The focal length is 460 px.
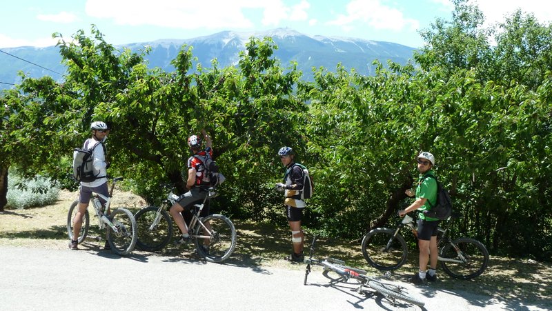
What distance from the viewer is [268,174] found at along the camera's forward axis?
9.26m

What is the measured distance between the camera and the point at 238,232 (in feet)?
34.2

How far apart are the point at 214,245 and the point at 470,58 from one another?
17.3 meters

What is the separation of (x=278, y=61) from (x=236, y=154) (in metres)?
2.34

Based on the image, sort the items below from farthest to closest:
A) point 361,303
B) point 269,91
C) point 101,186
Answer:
point 269,91 > point 101,186 > point 361,303

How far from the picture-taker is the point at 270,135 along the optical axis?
7832 mm

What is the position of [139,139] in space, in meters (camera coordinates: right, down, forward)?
(-2.51, -0.29, 8.45)

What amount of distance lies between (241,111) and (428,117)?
339 cm

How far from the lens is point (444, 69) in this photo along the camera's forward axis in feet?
58.7

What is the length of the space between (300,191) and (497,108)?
2897mm

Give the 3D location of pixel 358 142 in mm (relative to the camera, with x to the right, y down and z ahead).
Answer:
(1292, -205, 7223)

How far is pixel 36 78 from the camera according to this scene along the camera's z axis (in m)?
8.41

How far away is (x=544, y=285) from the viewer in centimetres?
660

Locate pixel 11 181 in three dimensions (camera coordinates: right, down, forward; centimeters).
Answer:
(-1043, 101, 1816)

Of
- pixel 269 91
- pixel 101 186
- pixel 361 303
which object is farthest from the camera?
pixel 269 91

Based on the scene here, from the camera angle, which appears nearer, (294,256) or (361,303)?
(361,303)

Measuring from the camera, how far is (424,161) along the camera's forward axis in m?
6.07

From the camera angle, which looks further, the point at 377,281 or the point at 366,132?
the point at 366,132

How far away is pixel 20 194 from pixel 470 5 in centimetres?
2348

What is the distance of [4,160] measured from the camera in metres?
8.93

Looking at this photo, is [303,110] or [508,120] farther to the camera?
[303,110]

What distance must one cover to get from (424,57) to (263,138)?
669 centimetres

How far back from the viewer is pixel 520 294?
19.8 ft
